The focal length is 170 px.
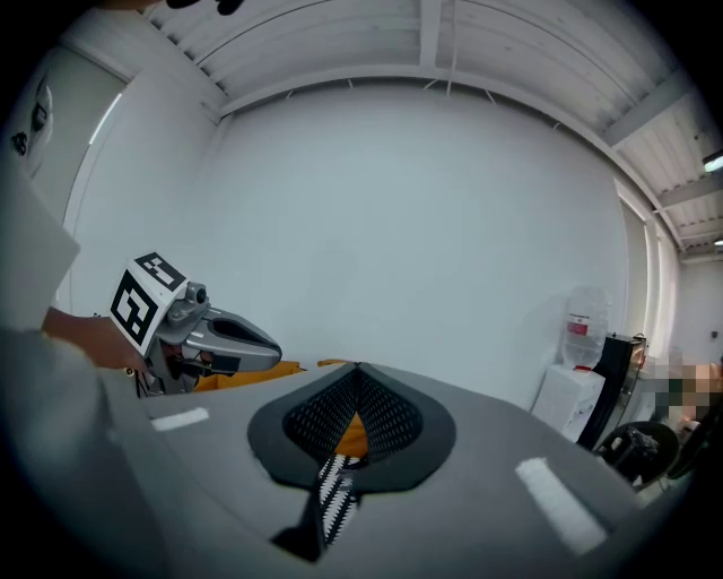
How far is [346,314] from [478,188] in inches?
40.69

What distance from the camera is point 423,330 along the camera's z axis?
0.826 metres

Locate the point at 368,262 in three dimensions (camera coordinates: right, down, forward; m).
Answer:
(0.038, -0.118, 0.875)

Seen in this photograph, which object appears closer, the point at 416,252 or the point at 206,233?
the point at 416,252

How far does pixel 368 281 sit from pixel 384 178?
0.594 m

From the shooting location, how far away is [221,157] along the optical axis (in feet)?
3.641

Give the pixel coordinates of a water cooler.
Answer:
(576, 379)

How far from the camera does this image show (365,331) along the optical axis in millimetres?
870

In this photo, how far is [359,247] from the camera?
88.4 centimetres

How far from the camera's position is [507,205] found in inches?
29.59

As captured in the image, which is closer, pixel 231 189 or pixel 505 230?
pixel 505 230

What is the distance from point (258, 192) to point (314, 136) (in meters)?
0.564

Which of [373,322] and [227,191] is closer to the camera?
[373,322]

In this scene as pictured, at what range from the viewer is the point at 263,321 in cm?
96.7

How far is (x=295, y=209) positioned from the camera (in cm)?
95.2

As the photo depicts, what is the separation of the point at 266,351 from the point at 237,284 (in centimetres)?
110.2

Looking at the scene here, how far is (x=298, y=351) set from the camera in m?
0.925

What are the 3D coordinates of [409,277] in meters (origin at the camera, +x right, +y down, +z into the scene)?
(0.243, -0.041, 0.843)
